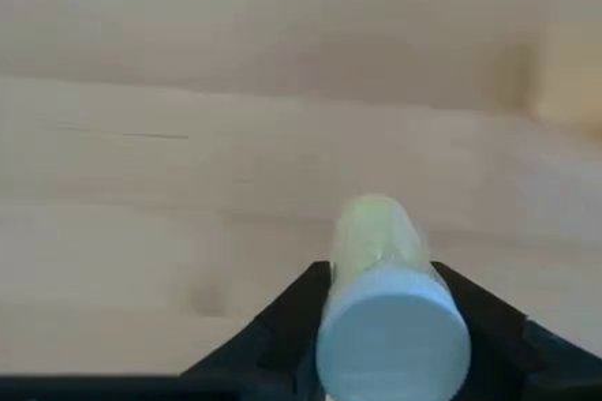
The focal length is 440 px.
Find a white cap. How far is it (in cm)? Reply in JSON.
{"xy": [393, 345], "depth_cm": 7.2}
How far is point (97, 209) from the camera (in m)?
0.185
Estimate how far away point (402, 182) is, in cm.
17.5
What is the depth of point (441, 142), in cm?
17.0
